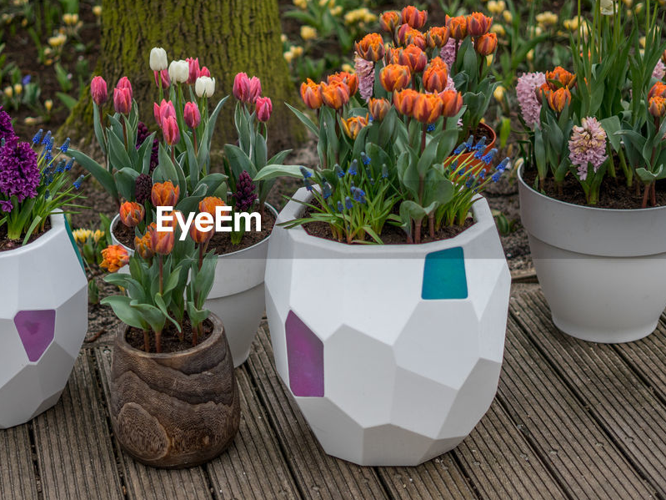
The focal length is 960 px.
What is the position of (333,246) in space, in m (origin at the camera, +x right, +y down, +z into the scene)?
(0.00, -0.01, 2.14)

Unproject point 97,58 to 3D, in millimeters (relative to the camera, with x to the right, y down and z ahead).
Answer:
(-982, -800, 3945)

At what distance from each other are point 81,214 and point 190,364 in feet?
4.77

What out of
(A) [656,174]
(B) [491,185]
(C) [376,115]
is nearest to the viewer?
(C) [376,115]

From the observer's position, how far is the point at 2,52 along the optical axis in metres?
4.51

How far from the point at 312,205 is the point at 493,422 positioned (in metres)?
0.78

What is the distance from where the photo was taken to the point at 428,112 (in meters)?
2.01

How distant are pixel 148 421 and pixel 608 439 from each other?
1.15m

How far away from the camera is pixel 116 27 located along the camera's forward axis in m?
3.47

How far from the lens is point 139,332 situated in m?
2.33

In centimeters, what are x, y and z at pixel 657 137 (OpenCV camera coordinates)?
(85, -29, 254)

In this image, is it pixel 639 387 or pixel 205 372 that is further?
pixel 639 387

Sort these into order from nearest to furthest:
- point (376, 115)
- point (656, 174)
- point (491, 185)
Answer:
point (376, 115) < point (656, 174) < point (491, 185)

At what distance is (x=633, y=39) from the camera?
2.60 meters

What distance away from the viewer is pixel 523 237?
3381 mm

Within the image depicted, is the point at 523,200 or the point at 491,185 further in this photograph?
the point at 491,185

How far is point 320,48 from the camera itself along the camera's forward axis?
14.7 ft

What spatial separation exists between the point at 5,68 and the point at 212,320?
259cm

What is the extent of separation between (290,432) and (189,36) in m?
1.56

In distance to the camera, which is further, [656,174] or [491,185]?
[491,185]

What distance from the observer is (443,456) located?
7.96 feet

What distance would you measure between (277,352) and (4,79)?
8.68ft

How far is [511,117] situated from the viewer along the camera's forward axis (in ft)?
13.1
